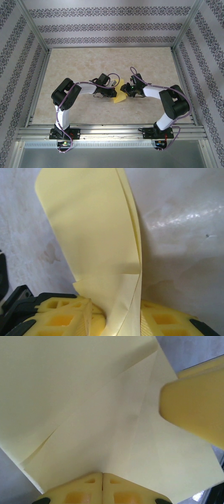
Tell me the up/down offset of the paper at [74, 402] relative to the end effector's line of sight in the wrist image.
In the wrist camera image, the vertical offset of the paper at [74, 402] from the gripper's pointing line is 0.046 metres up.
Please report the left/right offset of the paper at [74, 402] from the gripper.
The horizontal offset in the image from the tool tip to the paper at [74, 402] is 0.013 metres to the left.
